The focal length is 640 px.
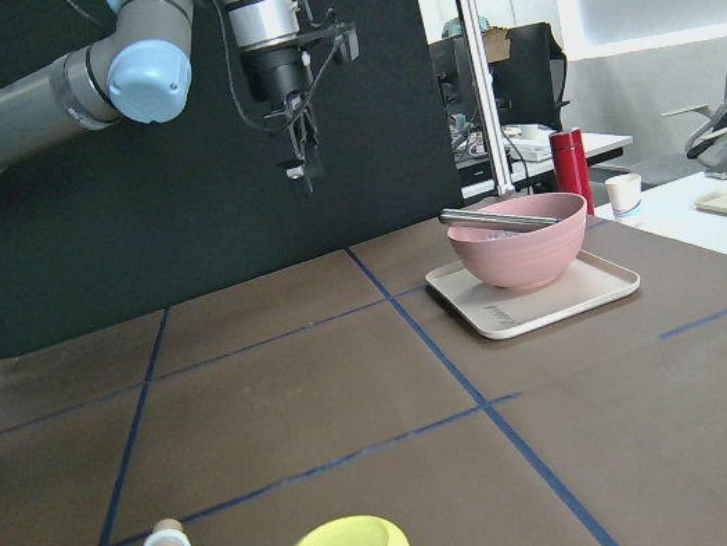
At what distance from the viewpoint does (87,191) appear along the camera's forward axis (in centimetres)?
126.5

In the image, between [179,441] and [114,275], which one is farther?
[114,275]

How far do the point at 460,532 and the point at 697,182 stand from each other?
127.0 cm

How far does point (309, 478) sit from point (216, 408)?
253 millimetres

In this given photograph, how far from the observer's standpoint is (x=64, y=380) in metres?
1.104

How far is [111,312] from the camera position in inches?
52.40

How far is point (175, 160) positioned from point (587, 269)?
818 millimetres

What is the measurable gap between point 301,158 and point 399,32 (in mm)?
723

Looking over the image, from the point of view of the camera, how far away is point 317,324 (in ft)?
3.315

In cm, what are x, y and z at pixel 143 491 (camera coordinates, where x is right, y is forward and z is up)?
(-23.6, 68.8, -23.4)

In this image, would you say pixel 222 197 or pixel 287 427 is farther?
pixel 222 197

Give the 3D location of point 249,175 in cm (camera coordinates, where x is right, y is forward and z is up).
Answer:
(-23.1, 132.0, 19.9)

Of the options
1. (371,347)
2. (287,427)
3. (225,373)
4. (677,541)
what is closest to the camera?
(677,541)

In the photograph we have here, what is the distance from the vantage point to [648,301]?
0.764 metres

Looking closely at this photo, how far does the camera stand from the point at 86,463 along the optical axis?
789 mm

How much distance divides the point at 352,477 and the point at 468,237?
1.474 feet

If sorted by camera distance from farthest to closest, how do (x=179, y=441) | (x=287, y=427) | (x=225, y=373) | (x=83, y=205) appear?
(x=83, y=205), (x=225, y=373), (x=179, y=441), (x=287, y=427)

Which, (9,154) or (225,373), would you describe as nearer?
(9,154)

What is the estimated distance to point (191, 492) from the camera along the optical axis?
2.164 ft

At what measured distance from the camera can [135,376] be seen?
1.027m

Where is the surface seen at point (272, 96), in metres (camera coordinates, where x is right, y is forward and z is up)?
(-0.102, 0.722, 0.197)

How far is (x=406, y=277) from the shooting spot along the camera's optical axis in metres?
1.098

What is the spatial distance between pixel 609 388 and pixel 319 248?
0.860m
